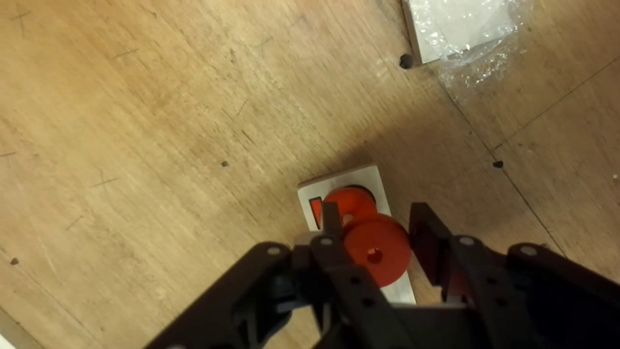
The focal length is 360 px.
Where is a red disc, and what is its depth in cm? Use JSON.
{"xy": [378, 247], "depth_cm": 15.8}
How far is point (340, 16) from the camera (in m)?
0.216
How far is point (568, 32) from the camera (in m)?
0.215
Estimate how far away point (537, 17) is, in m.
0.214
